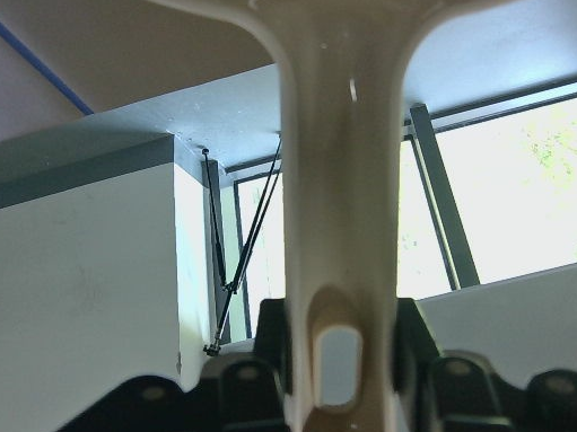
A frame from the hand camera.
Quick sanity check: pixel [484, 95] more than 100 cm out from the camera? Answer yes or no. Answer: Yes
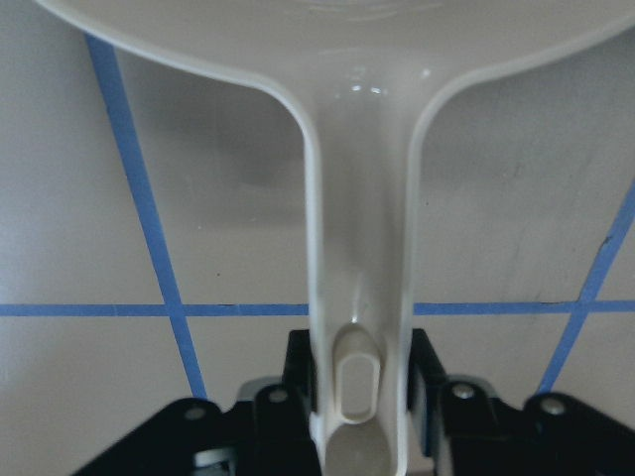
Quick sanity check: pixel [255, 161] more than 9 cm out from the camera? Answer yes or no. Answer: Yes
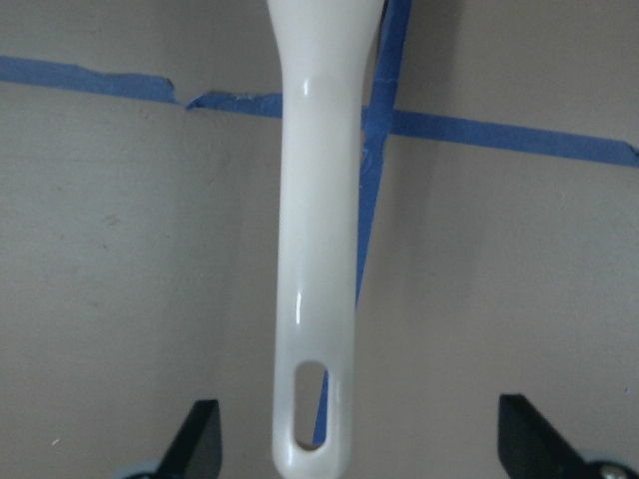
Quick sanity check: pixel [601, 37] more than 41 cm out from the camera? Answer yes or no. Answer: No
